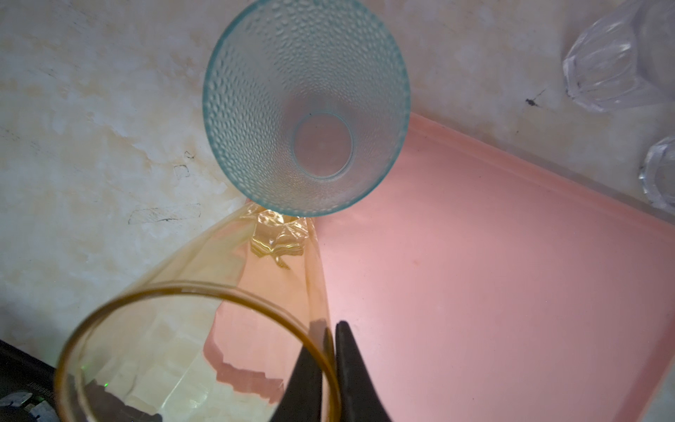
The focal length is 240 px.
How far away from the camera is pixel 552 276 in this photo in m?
0.205

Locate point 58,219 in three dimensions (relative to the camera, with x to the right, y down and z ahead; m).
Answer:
(-0.254, 0.017, 0.221)

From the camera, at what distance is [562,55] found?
191 mm

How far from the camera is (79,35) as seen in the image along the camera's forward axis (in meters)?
0.205

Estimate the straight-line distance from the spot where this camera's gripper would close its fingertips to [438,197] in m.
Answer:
0.154

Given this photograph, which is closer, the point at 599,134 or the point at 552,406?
the point at 599,134

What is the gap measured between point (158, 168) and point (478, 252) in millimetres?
292

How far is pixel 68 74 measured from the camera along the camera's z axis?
208mm

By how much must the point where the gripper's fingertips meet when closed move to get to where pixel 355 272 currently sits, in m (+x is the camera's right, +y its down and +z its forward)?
(0.025, 0.010, 0.118)

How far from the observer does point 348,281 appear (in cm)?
21.4

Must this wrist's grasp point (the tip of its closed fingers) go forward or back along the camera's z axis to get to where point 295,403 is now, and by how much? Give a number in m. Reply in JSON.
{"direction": "back", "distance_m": 0.035}

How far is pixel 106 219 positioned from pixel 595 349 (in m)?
0.456

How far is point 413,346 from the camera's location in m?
0.217

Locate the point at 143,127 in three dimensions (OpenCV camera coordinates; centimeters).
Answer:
(-16.5, -6.1, 21.0)

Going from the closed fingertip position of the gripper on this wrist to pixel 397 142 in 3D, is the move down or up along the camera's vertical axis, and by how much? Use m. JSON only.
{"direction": "up", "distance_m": 0.071}

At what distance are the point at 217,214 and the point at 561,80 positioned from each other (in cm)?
31.0

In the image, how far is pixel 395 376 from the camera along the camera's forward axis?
0.725 feet

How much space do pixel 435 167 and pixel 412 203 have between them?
1.34 inches

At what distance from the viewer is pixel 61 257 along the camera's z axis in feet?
0.738

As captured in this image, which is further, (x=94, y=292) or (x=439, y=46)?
(x=94, y=292)

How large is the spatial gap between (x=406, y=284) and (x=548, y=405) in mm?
169

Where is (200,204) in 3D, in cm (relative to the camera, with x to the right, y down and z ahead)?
(-11.6, 0.3, 21.4)

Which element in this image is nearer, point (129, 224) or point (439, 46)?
point (439, 46)

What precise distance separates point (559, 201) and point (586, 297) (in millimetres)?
85

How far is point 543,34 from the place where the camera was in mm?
191
